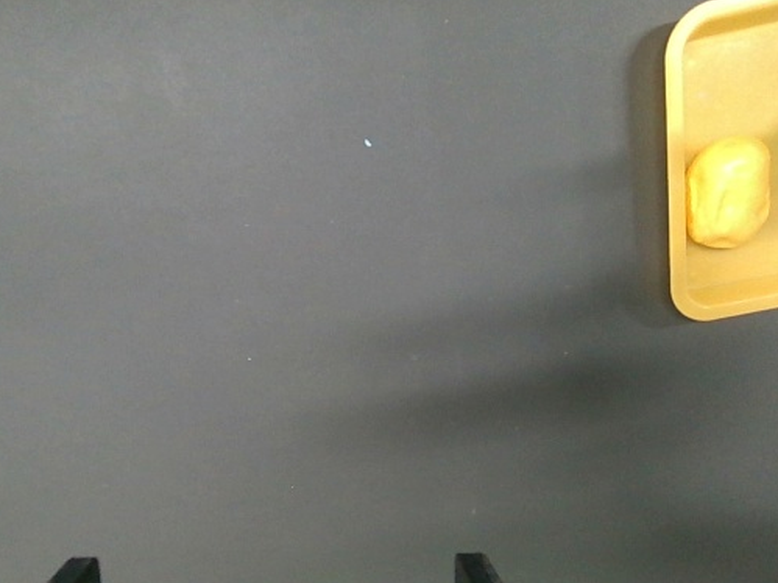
At full length, the potato at [727, 189] measures close to 0.091 m.
In camera coordinates, the potato at [727, 189] has a depth of 0.499 m.
Measured from the camera, the tray at [750, 290] is 0.559 m away.
